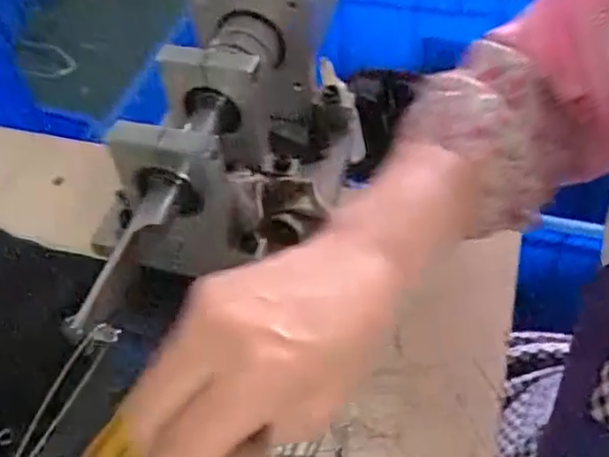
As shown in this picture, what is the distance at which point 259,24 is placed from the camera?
42.6 centimetres

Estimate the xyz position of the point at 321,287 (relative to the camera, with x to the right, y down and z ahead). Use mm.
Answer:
(7, 24, 253)

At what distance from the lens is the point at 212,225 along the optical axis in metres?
0.37

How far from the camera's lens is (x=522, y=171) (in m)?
0.32

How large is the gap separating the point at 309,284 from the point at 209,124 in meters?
0.18

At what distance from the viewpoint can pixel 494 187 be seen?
1.045ft

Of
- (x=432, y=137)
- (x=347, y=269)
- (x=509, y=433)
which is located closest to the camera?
(x=347, y=269)

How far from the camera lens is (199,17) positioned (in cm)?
46.4

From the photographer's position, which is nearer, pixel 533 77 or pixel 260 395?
pixel 260 395

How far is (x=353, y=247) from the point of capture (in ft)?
0.90

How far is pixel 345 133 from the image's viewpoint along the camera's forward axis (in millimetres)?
481

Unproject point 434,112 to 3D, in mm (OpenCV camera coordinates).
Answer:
(68, -60, 336)

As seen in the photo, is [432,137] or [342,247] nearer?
[342,247]

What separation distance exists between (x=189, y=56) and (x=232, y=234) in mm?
109

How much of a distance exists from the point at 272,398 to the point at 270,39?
274 millimetres

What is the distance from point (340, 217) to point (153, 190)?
0.403 feet

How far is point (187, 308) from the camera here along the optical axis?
261mm

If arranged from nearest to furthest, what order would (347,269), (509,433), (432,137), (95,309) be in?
(347,269), (95,309), (432,137), (509,433)

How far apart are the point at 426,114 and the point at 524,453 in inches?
8.82

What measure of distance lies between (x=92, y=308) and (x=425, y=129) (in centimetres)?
19.0

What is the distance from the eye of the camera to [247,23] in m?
0.42

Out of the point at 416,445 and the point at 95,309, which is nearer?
the point at 95,309

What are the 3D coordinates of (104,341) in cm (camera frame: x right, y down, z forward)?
(-9.4, 5.3, 29.5)
